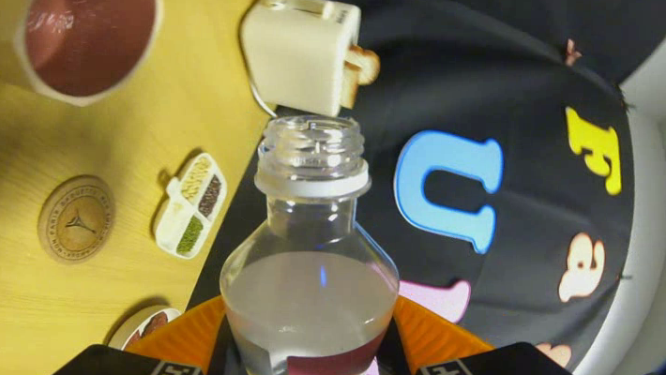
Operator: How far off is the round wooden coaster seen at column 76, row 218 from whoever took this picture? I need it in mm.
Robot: 187 millimetres.
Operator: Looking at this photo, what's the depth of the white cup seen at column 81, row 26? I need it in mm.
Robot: 108 millimetres.
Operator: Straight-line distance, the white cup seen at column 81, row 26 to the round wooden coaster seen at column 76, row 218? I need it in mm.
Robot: 172 millimetres.
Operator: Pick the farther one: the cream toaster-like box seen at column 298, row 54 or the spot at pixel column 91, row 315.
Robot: The cream toaster-like box seen at column 298, row 54.
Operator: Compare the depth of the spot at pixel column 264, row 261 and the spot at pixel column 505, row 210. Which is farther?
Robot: The spot at pixel column 505, row 210.
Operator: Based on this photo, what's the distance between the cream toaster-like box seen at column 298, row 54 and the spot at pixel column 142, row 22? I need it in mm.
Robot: 297 millimetres.
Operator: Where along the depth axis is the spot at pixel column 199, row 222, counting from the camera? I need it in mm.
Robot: 399 millimetres.
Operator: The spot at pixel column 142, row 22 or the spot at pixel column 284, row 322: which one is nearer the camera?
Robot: The spot at pixel column 284, row 322.
